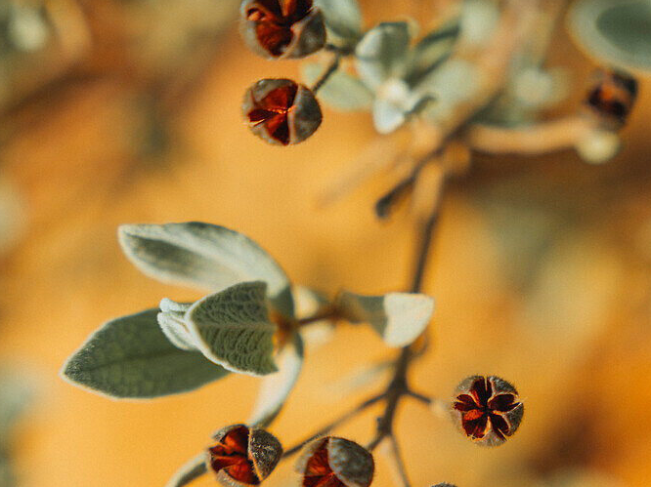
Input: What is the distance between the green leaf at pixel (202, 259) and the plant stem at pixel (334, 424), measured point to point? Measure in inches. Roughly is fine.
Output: 1 in.
